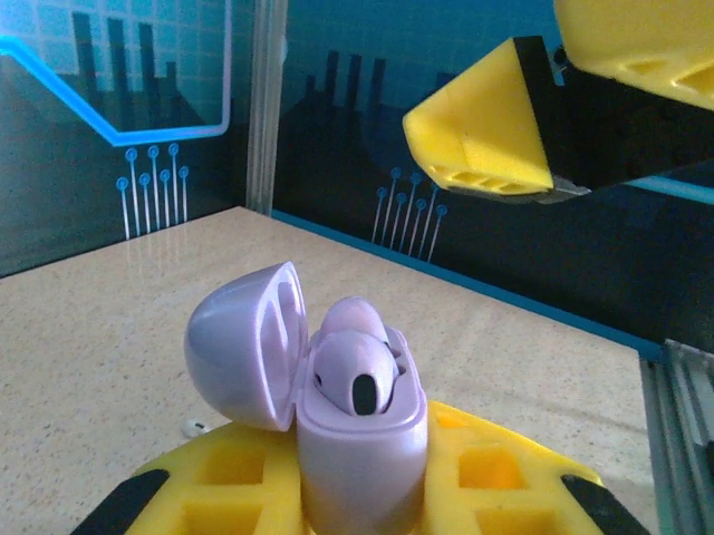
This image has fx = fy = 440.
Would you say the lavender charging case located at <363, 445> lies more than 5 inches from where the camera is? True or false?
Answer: False.
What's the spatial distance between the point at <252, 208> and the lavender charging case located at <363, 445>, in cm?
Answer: 84.8 centimetres.
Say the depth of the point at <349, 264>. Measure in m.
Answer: 0.685 metres.
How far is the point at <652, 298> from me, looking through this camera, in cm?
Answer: 60.5 centimetres.
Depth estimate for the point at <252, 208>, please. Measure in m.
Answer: 0.868 metres.
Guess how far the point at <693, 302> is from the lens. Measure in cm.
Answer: 58.3 centimetres.
